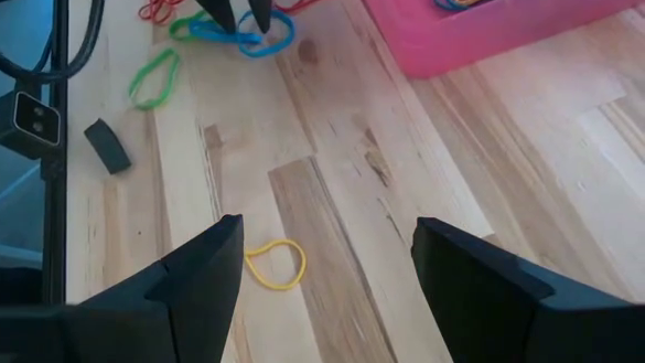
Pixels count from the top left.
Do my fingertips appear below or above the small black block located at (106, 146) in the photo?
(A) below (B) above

(A)

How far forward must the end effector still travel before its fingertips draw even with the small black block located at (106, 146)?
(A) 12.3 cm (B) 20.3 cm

(B)

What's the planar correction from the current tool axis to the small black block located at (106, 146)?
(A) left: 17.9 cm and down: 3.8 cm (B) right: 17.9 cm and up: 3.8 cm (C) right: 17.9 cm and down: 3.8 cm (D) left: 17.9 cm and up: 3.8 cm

(A)

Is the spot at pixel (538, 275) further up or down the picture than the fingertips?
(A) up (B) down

(B)

